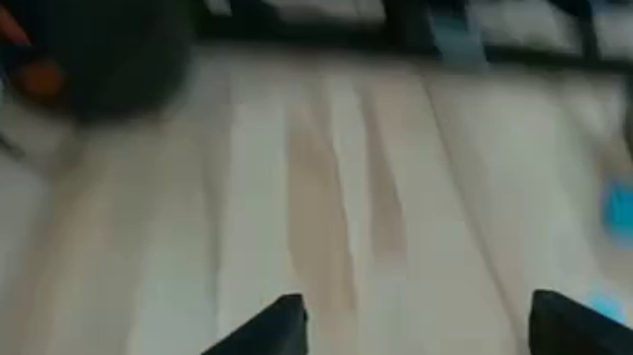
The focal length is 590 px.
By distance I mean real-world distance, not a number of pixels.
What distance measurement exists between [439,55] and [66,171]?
39.5 cm

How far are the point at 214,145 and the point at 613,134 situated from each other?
39.7 centimetres

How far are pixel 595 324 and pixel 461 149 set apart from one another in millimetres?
461

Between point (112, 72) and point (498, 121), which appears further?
point (498, 121)

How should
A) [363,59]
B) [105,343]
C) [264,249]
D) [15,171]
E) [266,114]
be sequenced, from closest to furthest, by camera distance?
[105,343] < [264,249] < [15,171] < [266,114] < [363,59]

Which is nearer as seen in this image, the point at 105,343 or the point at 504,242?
the point at 105,343

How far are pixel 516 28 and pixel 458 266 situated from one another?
0.411 meters

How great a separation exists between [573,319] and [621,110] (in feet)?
2.059

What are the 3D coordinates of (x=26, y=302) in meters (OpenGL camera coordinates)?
(-0.167, -0.073, -0.355)

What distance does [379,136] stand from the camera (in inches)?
21.02

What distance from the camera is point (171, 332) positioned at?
34.9 cm

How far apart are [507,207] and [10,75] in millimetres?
393

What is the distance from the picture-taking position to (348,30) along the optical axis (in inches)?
25.27

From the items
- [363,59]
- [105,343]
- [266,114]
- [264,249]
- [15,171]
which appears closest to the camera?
[105,343]

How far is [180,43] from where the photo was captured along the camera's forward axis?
474 mm

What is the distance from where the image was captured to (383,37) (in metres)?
0.645

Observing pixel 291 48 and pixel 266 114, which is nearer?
pixel 266 114

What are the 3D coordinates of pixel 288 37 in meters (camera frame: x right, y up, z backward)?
(-0.027, 0.142, -0.626)

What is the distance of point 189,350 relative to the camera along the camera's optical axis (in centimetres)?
34.0

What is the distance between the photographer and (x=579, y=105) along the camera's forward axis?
2.057ft

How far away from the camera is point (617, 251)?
1.466 ft

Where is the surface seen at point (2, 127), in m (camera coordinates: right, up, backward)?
(-0.238, 0.037, -0.481)

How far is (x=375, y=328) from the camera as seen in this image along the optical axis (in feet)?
1.200
